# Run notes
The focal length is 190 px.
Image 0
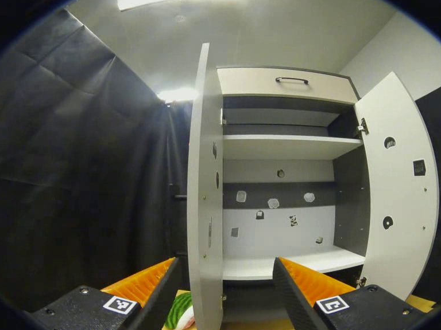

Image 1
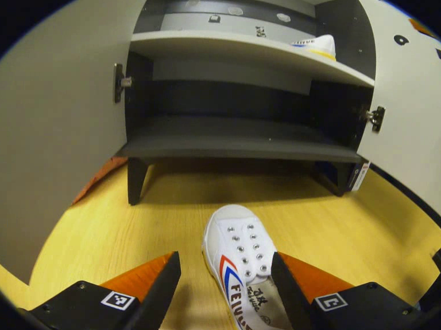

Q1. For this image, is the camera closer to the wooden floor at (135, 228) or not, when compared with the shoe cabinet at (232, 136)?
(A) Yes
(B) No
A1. A

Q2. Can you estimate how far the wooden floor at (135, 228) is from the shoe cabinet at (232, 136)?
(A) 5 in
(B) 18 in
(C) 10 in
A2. C

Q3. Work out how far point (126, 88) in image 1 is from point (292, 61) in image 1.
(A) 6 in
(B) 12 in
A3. B

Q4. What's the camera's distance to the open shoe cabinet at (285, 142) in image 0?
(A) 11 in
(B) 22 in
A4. B

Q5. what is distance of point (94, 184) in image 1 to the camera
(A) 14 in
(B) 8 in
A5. A

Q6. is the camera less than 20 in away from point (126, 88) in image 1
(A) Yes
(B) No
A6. A

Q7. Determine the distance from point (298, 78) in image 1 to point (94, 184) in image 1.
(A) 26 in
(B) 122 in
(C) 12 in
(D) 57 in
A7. A

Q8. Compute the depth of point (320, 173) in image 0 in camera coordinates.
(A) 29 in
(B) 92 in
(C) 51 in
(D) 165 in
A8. A

